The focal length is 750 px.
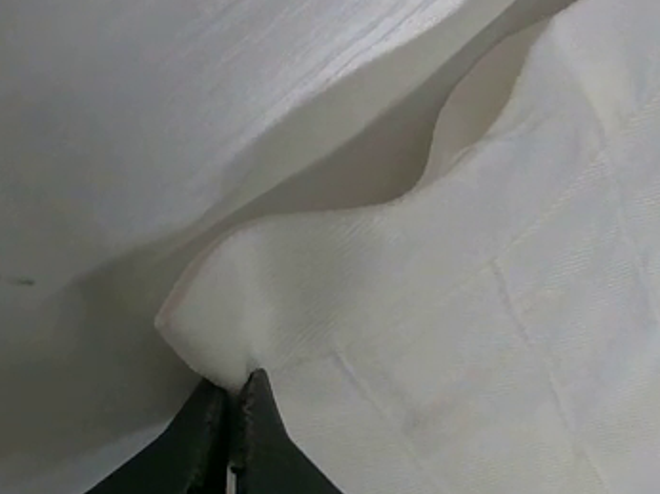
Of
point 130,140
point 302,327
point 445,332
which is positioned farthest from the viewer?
point 445,332

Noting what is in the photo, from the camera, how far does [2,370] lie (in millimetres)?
122

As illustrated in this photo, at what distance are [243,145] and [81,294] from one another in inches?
1.52

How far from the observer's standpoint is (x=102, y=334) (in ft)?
0.428

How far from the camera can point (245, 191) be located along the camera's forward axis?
0.451ft

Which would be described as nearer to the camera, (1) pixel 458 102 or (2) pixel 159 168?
(2) pixel 159 168

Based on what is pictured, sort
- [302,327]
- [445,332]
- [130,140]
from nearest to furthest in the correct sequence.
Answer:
[130,140]
[302,327]
[445,332]

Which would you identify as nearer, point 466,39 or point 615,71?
point 466,39

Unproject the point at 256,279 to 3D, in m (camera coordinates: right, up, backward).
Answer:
(-0.014, -0.006, -0.141)

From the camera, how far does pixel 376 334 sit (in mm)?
161

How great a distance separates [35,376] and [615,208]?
0.139 meters

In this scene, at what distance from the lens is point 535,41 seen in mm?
159

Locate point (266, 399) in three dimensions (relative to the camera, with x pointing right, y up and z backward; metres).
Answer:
(-0.011, -0.025, -0.123)

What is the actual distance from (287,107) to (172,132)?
0.022m

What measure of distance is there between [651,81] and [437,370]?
0.274 feet

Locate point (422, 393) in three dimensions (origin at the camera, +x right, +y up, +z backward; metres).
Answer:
(0.021, -0.034, -0.173)

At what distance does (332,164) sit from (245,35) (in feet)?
0.100

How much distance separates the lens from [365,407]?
0.544 feet

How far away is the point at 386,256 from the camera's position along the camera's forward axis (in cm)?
15.3

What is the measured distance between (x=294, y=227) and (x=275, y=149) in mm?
15

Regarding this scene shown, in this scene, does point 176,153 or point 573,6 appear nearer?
point 176,153

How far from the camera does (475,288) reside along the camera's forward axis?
17.1 centimetres

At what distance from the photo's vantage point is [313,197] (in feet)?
0.478
